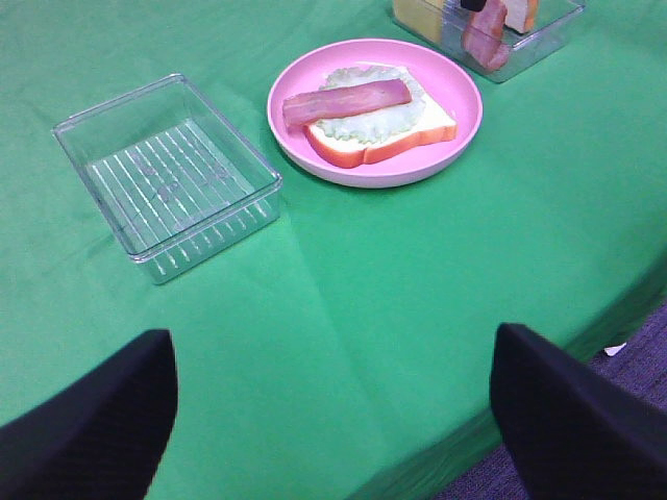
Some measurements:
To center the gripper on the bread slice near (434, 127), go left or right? Right.
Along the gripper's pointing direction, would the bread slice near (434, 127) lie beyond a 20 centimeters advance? Yes.
